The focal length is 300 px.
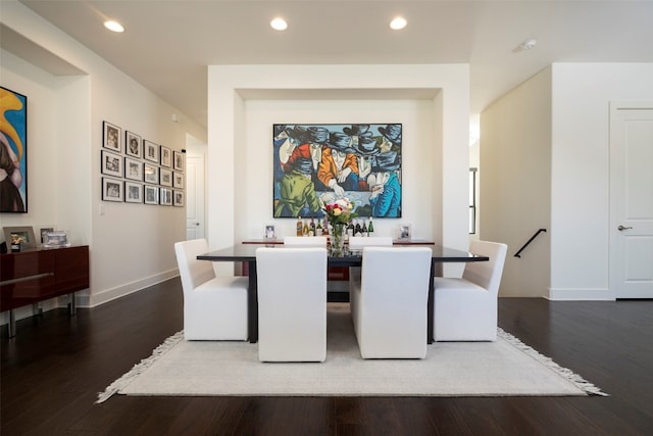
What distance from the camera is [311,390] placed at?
70.2 inches

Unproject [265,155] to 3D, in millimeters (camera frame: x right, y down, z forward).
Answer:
(-853, -874, 4270)

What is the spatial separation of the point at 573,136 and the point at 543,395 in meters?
3.46

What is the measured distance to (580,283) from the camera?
12.4 feet

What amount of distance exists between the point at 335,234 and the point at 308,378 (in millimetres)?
1172

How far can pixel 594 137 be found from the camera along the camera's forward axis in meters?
3.80

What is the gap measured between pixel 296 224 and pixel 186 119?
3163 mm

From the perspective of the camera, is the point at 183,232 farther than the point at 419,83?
Yes

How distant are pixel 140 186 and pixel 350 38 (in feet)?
11.3

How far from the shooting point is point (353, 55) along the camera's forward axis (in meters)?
3.52

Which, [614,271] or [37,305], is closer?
[37,305]

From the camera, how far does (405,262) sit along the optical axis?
80.7 inches

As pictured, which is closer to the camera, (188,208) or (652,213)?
(652,213)

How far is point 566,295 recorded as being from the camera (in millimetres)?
3779

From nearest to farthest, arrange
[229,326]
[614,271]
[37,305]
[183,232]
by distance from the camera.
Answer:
1. [229,326]
2. [37,305]
3. [614,271]
4. [183,232]

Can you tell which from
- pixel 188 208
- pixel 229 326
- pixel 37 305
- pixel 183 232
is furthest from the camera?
pixel 188 208

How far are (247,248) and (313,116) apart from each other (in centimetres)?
226

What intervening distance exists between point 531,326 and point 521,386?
128 cm

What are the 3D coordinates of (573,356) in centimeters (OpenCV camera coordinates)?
(182, 102, 223)

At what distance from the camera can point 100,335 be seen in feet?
8.64

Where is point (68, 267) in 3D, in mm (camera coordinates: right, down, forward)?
(-2588, 492, 3053)

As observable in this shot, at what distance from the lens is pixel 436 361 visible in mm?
2148

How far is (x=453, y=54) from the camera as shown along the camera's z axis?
352 centimetres
